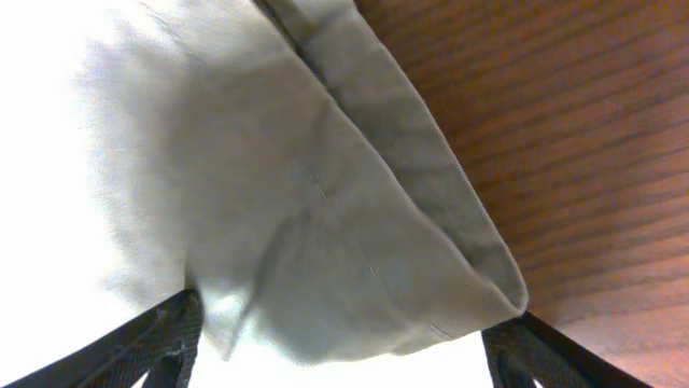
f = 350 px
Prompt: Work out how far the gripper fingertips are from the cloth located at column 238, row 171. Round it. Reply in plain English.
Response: The cloth sits 5 cm from the gripper's fingertips.

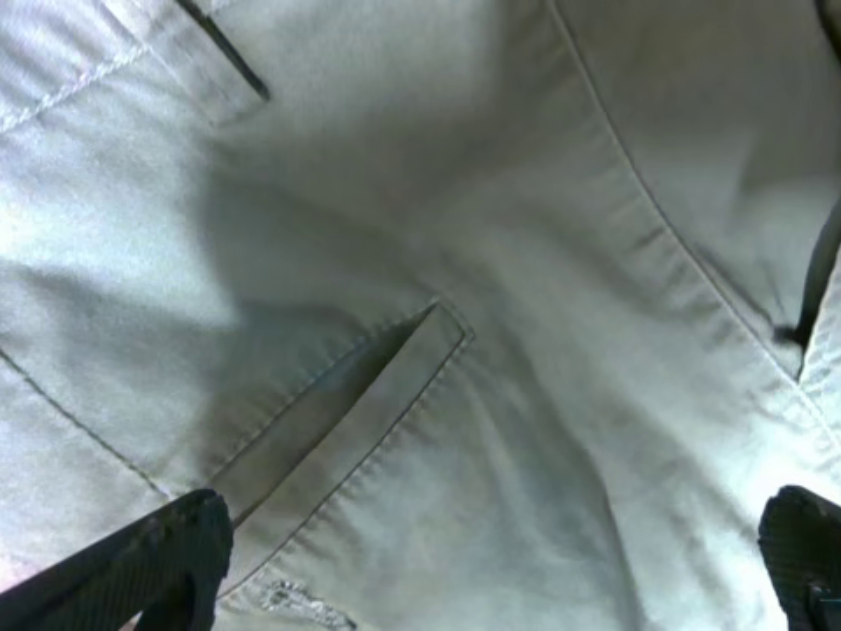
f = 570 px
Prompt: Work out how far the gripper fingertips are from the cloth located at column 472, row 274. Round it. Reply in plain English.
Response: The cloth sits 7 cm from the gripper's fingertips.

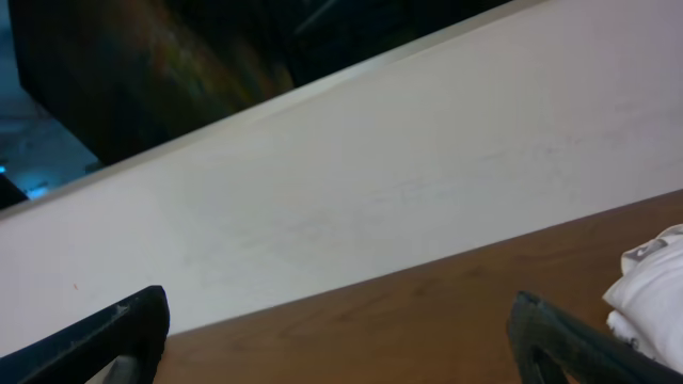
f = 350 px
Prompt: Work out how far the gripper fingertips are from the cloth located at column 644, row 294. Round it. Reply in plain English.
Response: The cloth located at column 644, row 294 sits 28 cm from the gripper's fingertips.

